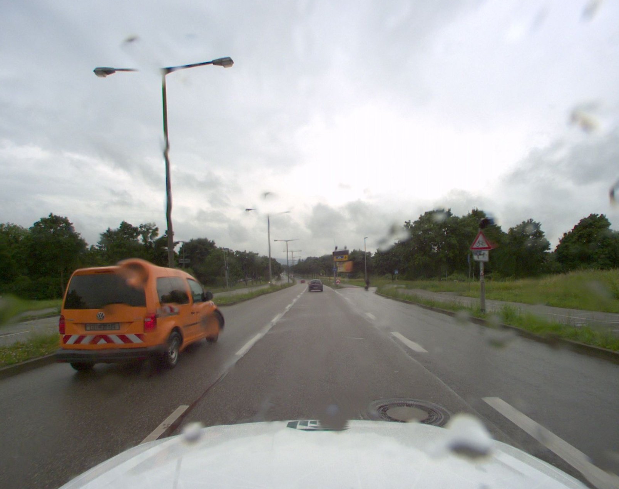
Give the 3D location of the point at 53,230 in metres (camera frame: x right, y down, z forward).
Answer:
(-34.26, -1.71, 50.60)

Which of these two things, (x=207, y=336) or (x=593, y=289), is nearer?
(x=207, y=336)

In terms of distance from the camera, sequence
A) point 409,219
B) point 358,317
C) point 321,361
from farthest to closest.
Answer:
point 409,219, point 358,317, point 321,361

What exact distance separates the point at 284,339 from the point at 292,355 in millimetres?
1865

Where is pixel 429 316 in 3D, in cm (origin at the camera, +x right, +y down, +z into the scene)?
(456, 273, 1392)

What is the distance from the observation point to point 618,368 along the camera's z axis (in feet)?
18.8

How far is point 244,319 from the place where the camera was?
536 inches

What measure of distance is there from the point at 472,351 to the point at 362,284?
57.3 metres

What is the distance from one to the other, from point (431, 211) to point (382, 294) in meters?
34.8

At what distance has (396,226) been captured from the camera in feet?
204

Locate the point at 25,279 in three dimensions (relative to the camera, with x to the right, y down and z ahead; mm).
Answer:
(-40971, 5061, 54010)

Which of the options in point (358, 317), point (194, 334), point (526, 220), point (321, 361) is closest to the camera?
point (321, 361)

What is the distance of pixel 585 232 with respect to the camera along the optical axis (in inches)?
2616

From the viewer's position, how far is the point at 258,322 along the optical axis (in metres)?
12.6

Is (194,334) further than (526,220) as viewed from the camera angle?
No

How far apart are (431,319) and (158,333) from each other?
9.82m

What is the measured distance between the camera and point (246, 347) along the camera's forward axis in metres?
8.13

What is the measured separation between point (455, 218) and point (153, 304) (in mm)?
58787

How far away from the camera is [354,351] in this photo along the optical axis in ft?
24.1

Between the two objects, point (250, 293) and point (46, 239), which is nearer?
point (250, 293)

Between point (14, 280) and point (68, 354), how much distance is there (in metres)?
62.0

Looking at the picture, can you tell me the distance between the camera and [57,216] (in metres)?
52.2

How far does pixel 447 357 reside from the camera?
6.71 meters
